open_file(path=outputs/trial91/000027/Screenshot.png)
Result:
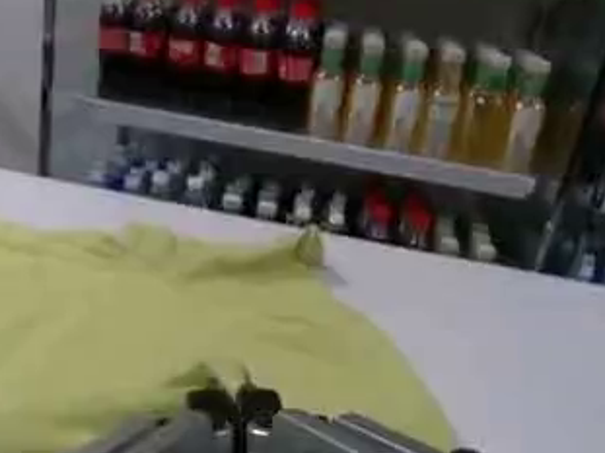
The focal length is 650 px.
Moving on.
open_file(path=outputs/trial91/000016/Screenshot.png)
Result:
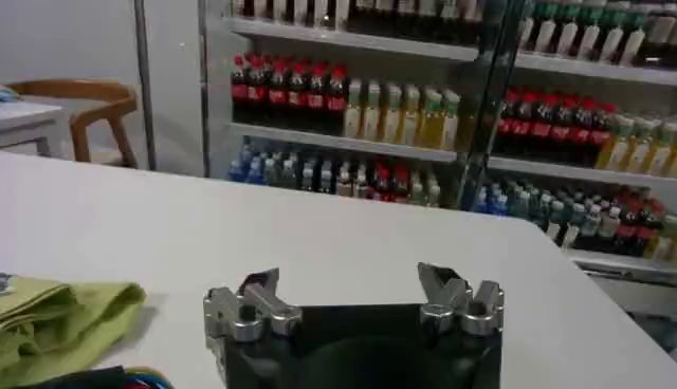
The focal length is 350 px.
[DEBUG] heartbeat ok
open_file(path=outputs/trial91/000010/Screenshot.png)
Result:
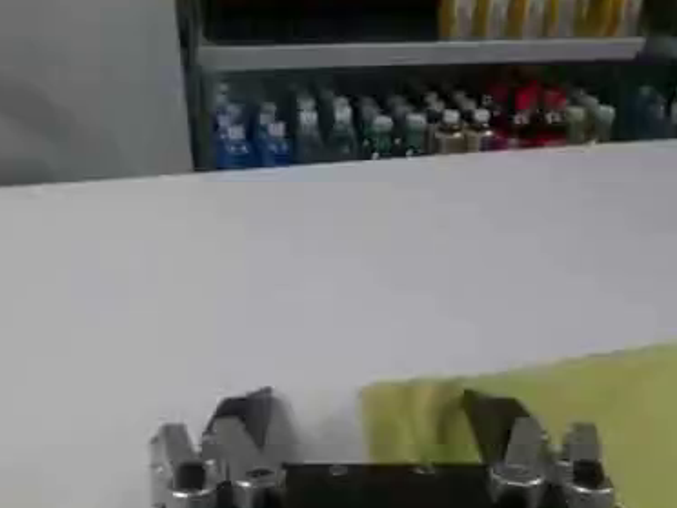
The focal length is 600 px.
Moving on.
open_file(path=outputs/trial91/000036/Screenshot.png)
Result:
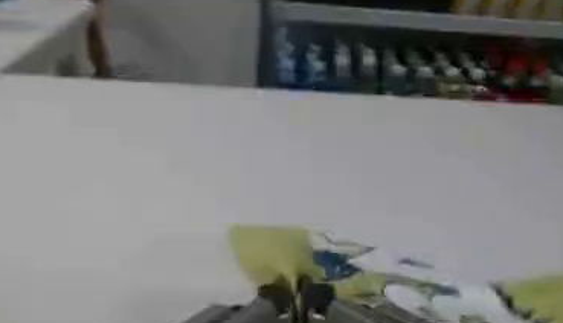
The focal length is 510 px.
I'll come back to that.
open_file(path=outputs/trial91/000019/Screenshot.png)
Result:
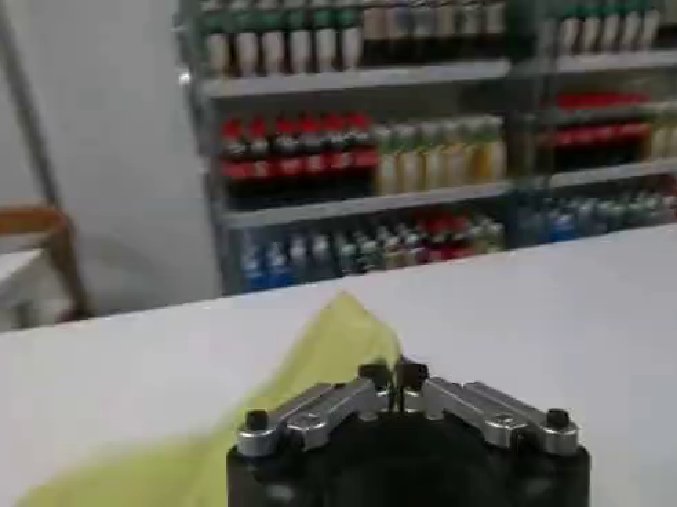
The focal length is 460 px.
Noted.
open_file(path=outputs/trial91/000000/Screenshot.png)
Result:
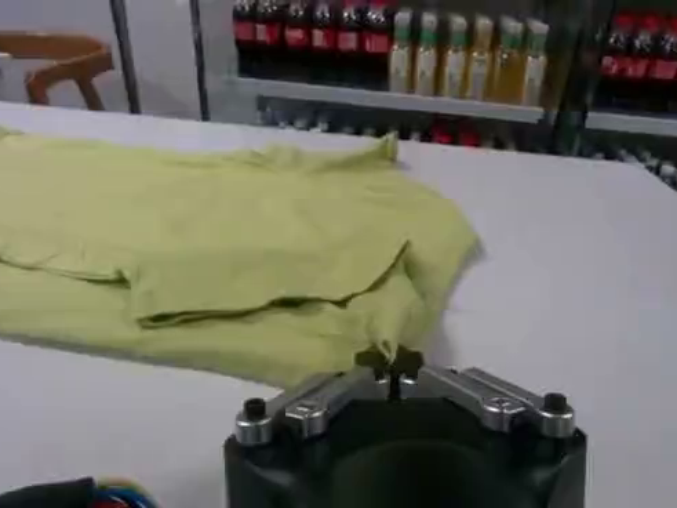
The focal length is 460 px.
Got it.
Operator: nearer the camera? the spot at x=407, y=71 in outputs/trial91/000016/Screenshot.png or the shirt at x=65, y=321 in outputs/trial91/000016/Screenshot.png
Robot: the shirt at x=65, y=321 in outputs/trial91/000016/Screenshot.png
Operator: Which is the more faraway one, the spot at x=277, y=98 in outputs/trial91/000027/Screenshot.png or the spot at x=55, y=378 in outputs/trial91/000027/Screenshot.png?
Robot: the spot at x=277, y=98 in outputs/trial91/000027/Screenshot.png
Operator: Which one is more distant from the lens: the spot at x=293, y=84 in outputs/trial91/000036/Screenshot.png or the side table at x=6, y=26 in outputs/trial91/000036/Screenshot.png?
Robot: the spot at x=293, y=84 in outputs/trial91/000036/Screenshot.png
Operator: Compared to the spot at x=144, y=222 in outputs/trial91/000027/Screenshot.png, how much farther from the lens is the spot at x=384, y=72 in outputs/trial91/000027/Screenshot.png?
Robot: about 30 in
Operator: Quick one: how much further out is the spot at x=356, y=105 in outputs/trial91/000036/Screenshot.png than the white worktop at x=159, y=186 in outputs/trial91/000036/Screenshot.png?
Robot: about 7 in
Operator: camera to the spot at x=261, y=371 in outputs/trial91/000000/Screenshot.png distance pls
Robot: about 9 in
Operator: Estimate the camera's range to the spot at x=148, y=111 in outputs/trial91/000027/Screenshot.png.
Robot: about 49 in
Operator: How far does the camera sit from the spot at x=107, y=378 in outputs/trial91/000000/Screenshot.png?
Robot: about 9 in
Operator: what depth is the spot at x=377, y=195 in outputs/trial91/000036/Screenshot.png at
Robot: about 16 in
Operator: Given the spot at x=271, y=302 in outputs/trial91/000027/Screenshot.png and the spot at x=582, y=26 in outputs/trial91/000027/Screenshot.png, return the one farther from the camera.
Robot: the spot at x=582, y=26 in outputs/trial91/000027/Screenshot.png
